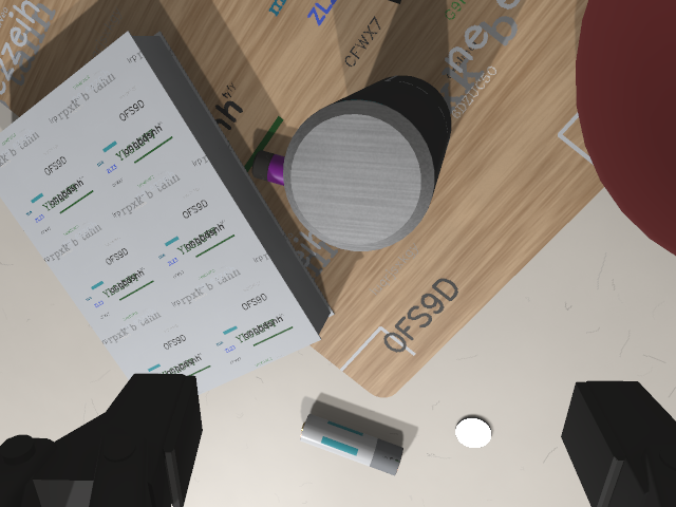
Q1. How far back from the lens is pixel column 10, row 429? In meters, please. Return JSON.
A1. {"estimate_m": 0.475}

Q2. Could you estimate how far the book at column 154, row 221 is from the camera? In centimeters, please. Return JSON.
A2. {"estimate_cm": 34.2}

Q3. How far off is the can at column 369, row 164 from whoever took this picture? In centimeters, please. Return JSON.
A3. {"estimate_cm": 20.3}

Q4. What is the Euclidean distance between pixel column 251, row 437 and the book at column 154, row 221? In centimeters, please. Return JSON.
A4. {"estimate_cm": 17.4}

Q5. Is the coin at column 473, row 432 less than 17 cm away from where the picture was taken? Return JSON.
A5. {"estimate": false}

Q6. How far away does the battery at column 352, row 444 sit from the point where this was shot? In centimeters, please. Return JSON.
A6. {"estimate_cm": 38.8}

